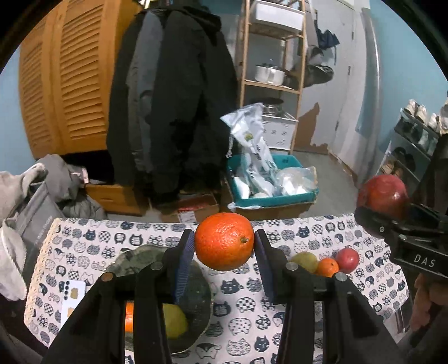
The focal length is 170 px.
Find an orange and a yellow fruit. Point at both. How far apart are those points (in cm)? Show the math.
Orange: pixel (224, 237), depth ~ 10.4 cm
Yellow fruit: pixel (305, 259), depth ~ 33.1 cm
Offset in the image plane ~ 22.5 cm
Depth offset = 33.1 - 10.4 = 22.7 cm
Distance = sqrt(offset in the image plane**2 + depth offset**2) = sqrt(22.5**2 + 22.7**2) = 32.0 cm
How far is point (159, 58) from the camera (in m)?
0.388
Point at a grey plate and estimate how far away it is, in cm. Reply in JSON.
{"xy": [196, 302], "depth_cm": 29.0}
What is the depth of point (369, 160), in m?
1.114
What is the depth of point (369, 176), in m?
1.142
